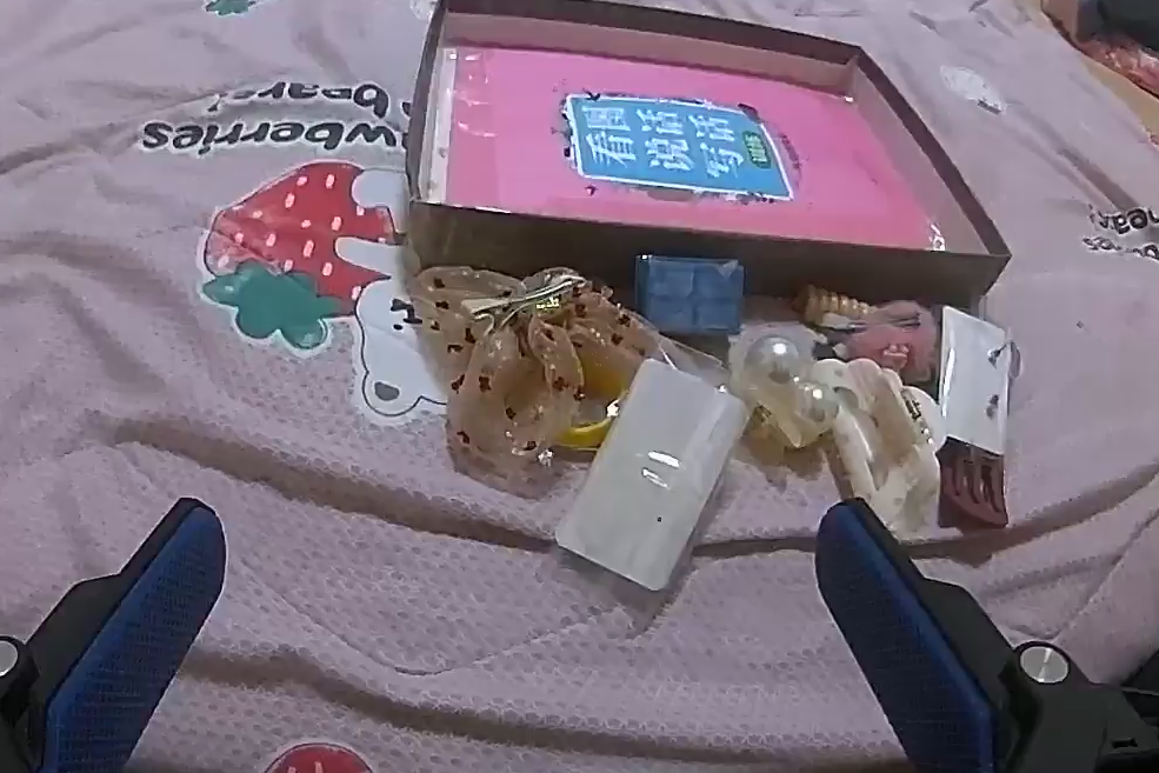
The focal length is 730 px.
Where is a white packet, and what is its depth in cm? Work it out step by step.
Location: (653, 480)
Endpoints: (607, 569), (705, 377)
Size in pixels = √((705 - 607)² + (569 - 377)²) = 216 px
Actual size ≈ 7.1 cm
Distance = focal length · actual size / size in pixels = 730 · 7.1 / 216 = 24.0 cm
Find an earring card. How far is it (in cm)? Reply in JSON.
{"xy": [977, 374], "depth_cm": 27.3}
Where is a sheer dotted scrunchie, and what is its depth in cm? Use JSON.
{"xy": [530, 362], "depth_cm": 24.2}
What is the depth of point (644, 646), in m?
0.212
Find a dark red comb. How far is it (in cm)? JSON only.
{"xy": [977, 498], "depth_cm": 24.5}
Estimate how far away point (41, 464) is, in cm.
22.2
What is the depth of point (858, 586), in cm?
9.6
